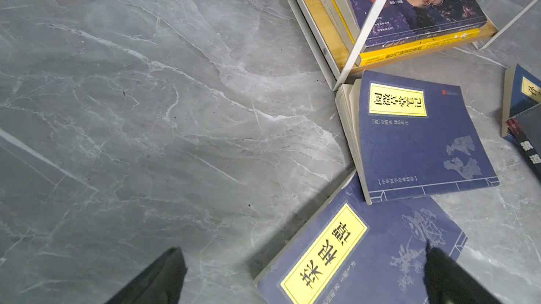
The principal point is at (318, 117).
With x forward, y right, z down as the camera axes, give the position of the yellow label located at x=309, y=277 relative to the gripper's fingertips in centimetres. Answer: (11.5, 0.4, 7.2)
Please determine the vector pointing from the gripper's fingertips to the navy paperback book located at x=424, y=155, with components in centimetres along the camera axes (x forward, y right, z down). Answer: (18.5, 13.5, -1.6)
